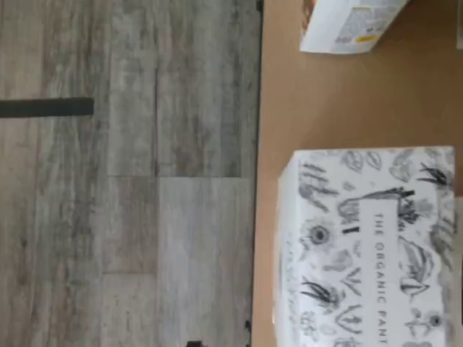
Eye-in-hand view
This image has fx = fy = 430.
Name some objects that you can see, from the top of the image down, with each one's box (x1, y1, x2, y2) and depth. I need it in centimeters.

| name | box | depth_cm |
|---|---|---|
| white carton | [300, 0, 409, 54] | 30.5 |
| white patterned box | [273, 147, 455, 347] | 17.1 |

